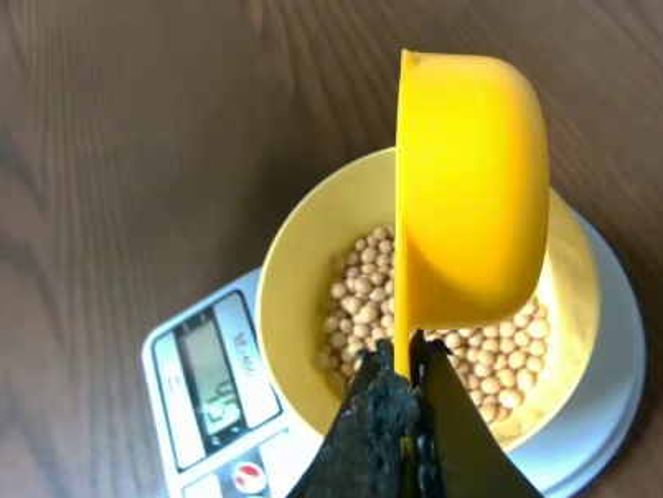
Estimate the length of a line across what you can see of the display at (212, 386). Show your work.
Physical size ~ 5.0 cm
Edge pixels: (198, 327), (223, 428)
Apparent size = sqrt((223 - 198)**2 + (428 - 327)**2) = 104 px
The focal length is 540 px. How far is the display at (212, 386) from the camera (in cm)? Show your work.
Depth = focal length * physical size / apparent size = 540 * 5.0 / 104 = 26.0 cm
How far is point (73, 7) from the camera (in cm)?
47.2
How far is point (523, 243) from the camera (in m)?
0.097
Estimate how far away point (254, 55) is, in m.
0.391
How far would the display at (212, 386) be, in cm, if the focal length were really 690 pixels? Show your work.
Depth = focal length * physical size / apparent size = 690 * 5.0 / 104 = 33.2 cm
